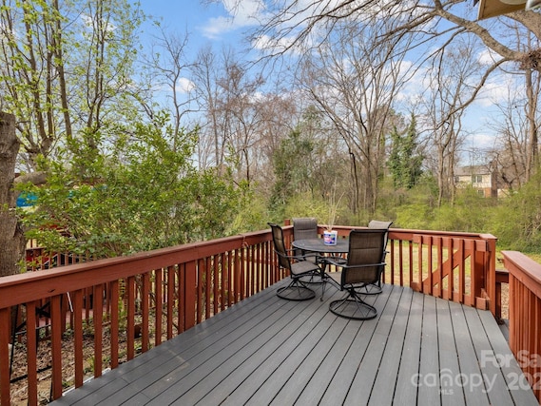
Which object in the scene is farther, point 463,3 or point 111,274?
point 463,3

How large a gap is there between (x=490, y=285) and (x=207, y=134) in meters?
11.4

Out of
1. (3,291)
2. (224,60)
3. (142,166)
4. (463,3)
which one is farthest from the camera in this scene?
(224,60)

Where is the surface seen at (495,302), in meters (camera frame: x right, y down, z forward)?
(2.60, 1.15, 3.24)

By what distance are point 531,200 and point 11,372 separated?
11841mm

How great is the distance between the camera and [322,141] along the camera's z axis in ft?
41.8

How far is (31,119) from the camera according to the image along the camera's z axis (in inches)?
212

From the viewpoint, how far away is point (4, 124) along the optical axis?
12.7ft

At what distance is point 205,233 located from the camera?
150 inches

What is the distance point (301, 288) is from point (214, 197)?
1.85m

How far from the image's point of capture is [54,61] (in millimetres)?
4788

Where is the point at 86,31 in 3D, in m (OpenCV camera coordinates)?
(-3.45, -3.22, 5.42)

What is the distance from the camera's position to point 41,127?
5.17 meters

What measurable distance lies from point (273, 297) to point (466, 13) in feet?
22.6

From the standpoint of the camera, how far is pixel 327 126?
1263 centimetres

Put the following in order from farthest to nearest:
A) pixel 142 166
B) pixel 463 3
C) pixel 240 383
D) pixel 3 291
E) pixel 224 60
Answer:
pixel 224 60 > pixel 463 3 > pixel 142 166 > pixel 240 383 > pixel 3 291

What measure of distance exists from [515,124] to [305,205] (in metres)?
9.19

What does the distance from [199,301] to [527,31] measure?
1100cm

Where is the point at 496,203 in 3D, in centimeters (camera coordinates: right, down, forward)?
(752, 0, 933)

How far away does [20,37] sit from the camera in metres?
4.89

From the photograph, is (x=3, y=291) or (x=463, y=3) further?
(x=463, y=3)

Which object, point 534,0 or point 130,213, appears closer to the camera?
point 534,0

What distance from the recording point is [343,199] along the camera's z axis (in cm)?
1251
